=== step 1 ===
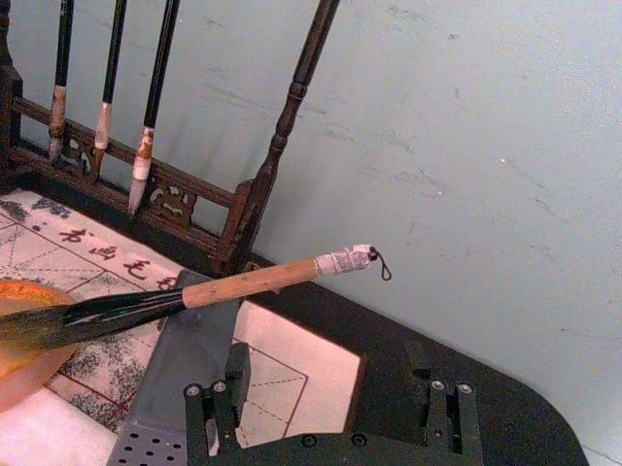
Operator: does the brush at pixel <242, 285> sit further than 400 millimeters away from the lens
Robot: Nope.
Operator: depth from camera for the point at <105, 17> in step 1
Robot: 414 millimeters.
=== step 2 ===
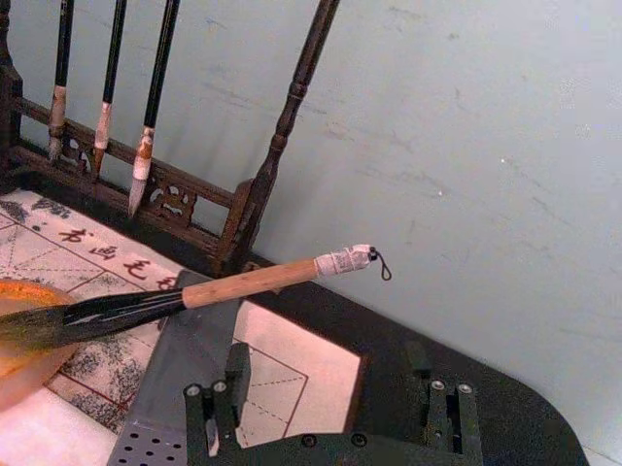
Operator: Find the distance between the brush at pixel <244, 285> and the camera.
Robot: 222 millimeters.
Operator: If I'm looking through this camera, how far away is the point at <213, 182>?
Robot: 449 millimeters.
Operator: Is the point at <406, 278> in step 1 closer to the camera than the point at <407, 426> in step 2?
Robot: Nope.
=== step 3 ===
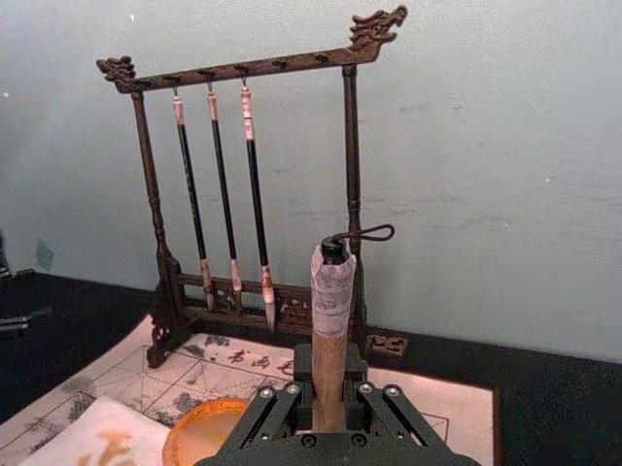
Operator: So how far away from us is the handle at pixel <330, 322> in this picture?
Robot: 125 millimeters.
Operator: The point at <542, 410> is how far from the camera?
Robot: 367 millimeters.
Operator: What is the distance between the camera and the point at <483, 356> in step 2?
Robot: 434 millimeters.
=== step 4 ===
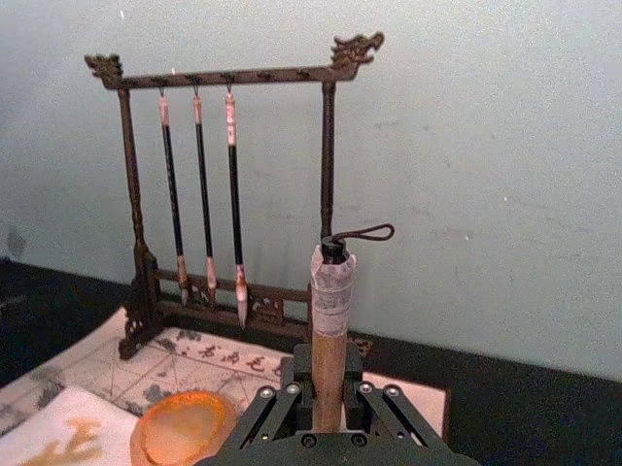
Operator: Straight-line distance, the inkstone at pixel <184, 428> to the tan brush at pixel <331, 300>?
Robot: 325 millimeters.
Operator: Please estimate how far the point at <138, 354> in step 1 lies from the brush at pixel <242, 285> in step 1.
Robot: 116 millimeters.
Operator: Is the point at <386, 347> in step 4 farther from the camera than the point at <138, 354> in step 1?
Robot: Yep.
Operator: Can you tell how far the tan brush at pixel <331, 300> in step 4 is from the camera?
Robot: 121 millimeters.
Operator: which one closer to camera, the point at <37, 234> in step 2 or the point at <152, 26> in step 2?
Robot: The point at <37, 234> in step 2.
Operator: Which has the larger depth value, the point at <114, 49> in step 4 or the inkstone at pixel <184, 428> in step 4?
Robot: The point at <114, 49> in step 4.
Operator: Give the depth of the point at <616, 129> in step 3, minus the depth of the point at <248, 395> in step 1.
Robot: 81 millimeters.
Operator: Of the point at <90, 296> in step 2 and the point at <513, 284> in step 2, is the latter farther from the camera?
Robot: Yep.
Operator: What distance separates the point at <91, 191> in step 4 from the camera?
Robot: 682 millimeters.
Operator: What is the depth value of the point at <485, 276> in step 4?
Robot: 468 millimeters.
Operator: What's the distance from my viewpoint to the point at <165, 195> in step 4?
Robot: 619 millimeters.
